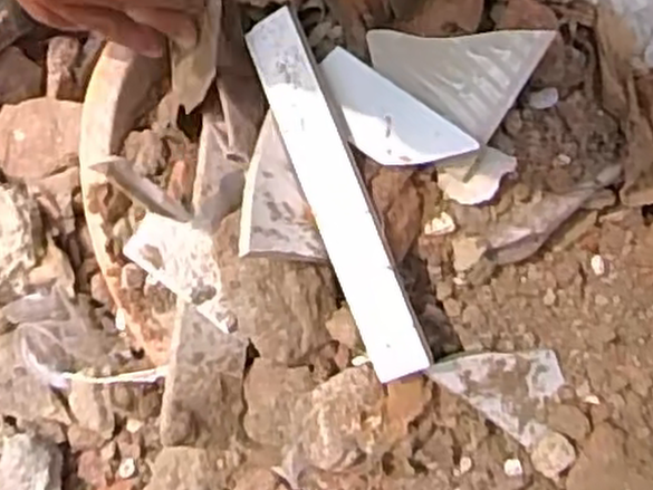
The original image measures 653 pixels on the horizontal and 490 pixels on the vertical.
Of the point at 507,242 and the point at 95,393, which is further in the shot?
the point at 95,393

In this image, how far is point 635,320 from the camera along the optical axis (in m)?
0.577

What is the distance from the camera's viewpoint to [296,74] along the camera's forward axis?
494 mm

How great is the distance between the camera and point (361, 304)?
485 millimetres

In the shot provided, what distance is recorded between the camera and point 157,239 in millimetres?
480

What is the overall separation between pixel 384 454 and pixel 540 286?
144mm

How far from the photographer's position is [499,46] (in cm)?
50.8

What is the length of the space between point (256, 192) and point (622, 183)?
233mm

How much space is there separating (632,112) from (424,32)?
0.447 feet

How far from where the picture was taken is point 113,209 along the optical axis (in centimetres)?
53.7

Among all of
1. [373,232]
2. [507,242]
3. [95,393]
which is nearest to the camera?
[373,232]

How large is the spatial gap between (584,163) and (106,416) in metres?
0.364

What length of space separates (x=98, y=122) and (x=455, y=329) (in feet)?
0.836

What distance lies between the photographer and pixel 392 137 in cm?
50.1

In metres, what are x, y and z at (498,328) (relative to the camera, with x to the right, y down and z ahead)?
(0.104, 0.050, 0.531)

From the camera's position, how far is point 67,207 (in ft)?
2.110

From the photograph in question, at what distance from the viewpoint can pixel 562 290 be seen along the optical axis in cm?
55.4

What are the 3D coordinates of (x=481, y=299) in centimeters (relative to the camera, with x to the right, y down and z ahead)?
(9.3, 3.2, 52.8)

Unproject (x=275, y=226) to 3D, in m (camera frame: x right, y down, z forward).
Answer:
(-0.028, -0.011, 0.472)

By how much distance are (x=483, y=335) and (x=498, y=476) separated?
8.7cm

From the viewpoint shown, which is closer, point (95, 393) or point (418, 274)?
point (418, 274)

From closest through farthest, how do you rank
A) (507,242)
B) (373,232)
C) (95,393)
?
(373,232), (507,242), (95,393)

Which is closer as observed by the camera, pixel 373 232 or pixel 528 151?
pixel 373 232
